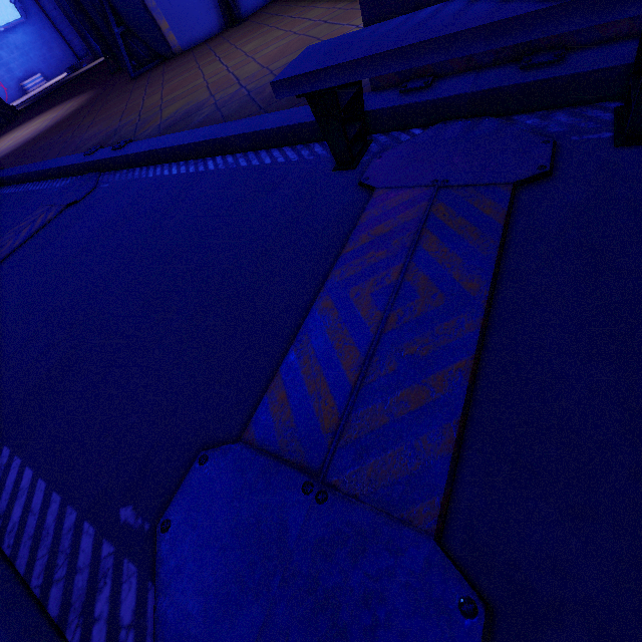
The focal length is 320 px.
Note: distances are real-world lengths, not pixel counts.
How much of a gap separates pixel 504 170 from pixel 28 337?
3.41 meters

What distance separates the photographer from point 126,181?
3986mm

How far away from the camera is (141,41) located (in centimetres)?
922

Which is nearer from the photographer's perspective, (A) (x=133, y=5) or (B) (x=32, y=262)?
(B) (x=32, y=262)

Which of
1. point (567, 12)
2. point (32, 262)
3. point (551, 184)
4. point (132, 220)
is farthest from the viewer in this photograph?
point (32, 262)

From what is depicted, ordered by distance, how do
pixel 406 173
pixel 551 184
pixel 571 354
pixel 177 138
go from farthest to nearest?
pixel 177 138
pixel 406 173
pixel 551 184
pixel 571 354

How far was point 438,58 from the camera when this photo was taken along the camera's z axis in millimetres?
1560

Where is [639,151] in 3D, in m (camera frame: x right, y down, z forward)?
(1.54, -0.82, 1.55)

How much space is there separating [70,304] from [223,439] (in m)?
2.04

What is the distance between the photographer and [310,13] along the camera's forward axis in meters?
6.25

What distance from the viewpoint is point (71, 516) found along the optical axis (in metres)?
1.37

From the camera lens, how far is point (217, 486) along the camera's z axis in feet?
3.95

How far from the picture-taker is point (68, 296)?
2617 millimetres

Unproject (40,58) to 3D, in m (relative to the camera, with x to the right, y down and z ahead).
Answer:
(-28.41, -26.58, 32.53)

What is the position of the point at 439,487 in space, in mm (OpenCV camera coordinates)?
(361, 505, 976)

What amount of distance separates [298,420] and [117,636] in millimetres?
880

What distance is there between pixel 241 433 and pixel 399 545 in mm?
719

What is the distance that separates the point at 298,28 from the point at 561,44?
5.41 m

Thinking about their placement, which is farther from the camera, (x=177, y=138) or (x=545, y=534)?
(x=177, y=138)

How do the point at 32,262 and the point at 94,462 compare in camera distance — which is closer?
the point at 94,462

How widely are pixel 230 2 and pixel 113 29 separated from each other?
3.22 m

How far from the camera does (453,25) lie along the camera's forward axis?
59.7 inches

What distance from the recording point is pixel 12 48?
3075cm
